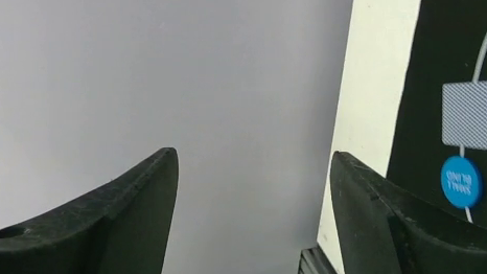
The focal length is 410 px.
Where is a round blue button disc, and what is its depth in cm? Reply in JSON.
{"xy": [462, 181], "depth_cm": 40.2}
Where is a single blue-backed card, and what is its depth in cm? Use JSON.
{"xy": [478, 116], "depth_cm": 39.0}
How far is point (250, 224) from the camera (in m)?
0.755
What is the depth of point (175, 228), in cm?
71.6
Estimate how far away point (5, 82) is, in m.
0.576
